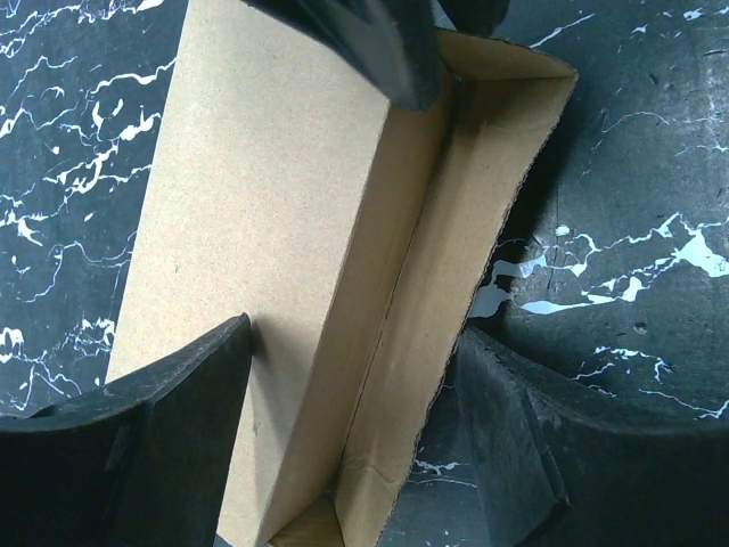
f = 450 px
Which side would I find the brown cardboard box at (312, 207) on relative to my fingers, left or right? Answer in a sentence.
The side of the gripper that the brown cardboard box at (312, 207) is on is the left.
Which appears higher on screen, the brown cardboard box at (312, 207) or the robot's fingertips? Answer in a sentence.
The brown cardboard box at (312, 207) is higher in the picture.
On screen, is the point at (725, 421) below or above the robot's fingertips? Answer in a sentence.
The point at (725, 421) appears below the robot's fingertips in the image.
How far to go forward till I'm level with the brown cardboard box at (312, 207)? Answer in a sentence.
Counting only the direction the gripper points, the brown cardboard box at (312, 207) is ahead of the jaw tips by 2.1 cm.
